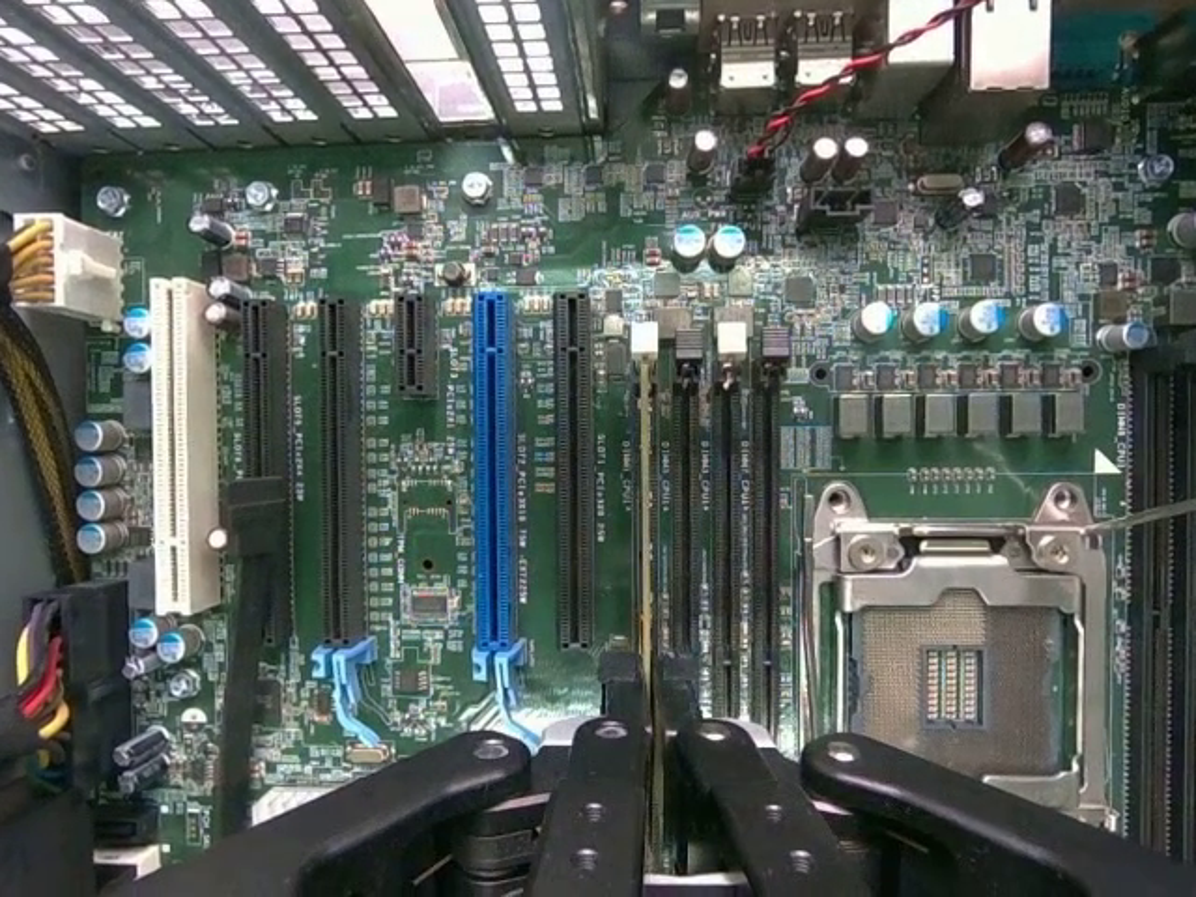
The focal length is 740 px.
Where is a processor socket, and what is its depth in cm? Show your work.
Pixel: (955, 656)
Opposite edges: (804, 650), (1108, 653)
Size in pixels = √((1108 - 804)² + (653 - 650)²) = 304 px
Physical size ≈ 7.7 cm
Distance from the camera = focal length · physical size / size in pixels = 740 · 7.7 / 304 = 18.7 cm
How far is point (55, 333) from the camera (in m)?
0.191
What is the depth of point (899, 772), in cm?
9.6
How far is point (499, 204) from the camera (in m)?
0.194
